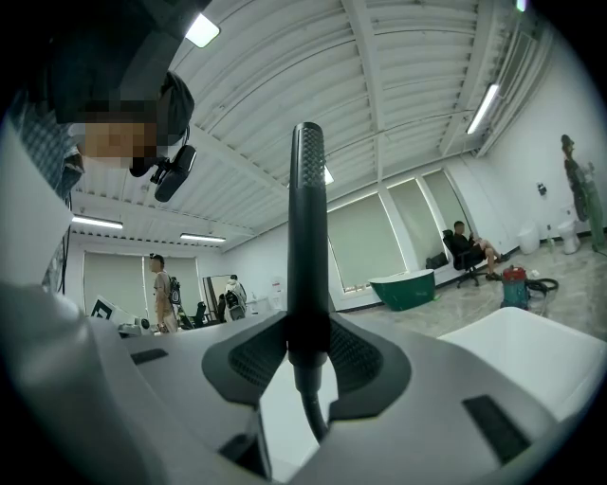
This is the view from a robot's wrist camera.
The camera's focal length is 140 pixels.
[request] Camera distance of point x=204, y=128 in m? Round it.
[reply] The estimated depth of point x=204, y=128 from the camera is 1.2 meters.
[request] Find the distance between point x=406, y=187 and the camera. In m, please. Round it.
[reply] From the viewpoint of this photo, point x=406, y=187 is 3.0 meters away.
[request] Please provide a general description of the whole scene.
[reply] A wide-angle view shows a bright room with several people, covered windows and ceiling lights. A black, rod-shaped object stands upright in the centre foreground, between dark parts of a grey device. Bathroom-style fixtures, including tubs, are placed around the room.
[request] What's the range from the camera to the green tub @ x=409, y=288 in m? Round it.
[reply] From the viewpoint of this photo, the green tub @ x=409, y=288 is 2.2 meters away.
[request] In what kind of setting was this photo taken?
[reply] It was taken indoors, in a large room with white walls and a ribbed white ceiling.
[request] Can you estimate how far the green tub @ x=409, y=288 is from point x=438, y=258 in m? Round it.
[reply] distance from point x=438, y=258 to the green tub @ x=409, y=288 is roughly 1.2 meters
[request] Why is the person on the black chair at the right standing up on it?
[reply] The person is sitting, not standing.
